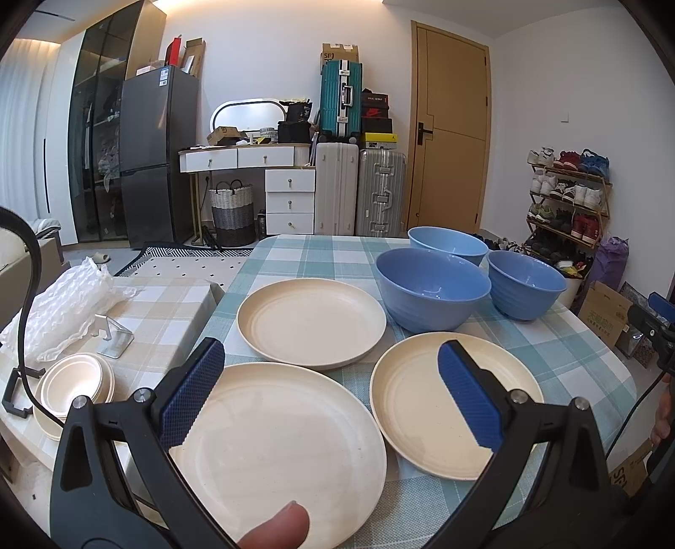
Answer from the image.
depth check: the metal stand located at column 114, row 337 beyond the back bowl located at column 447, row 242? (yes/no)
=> No.
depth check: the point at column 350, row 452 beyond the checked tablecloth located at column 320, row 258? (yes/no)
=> No.
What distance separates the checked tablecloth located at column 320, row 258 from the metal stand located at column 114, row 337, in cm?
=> 51.1
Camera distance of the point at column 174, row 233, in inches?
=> 75.8
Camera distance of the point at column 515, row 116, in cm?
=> 185.4
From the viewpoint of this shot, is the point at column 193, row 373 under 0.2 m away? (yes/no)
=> Yes.
